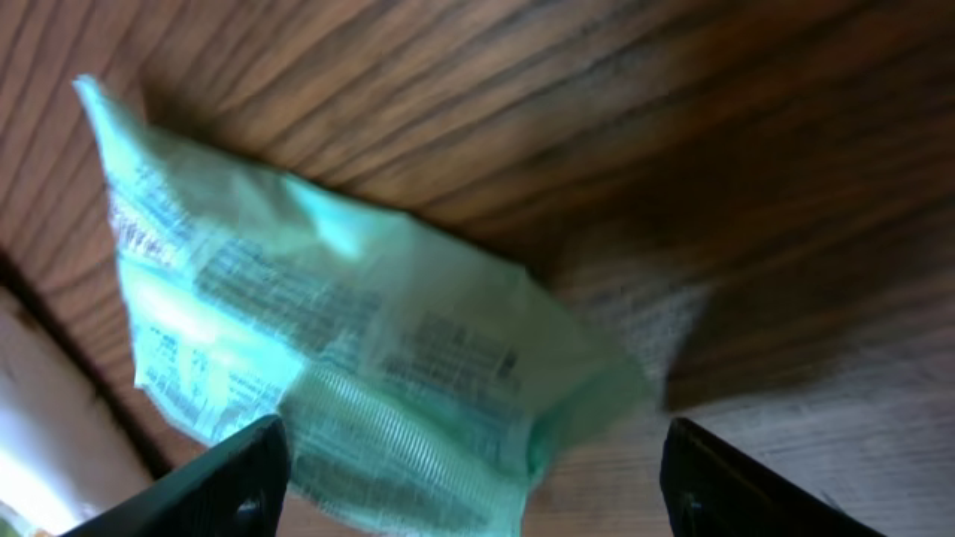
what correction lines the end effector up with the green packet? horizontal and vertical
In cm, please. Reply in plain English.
3.4 cm to the left and 1.5 cm up.

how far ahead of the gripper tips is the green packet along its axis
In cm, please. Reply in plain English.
2.4 cm along the approach axis.

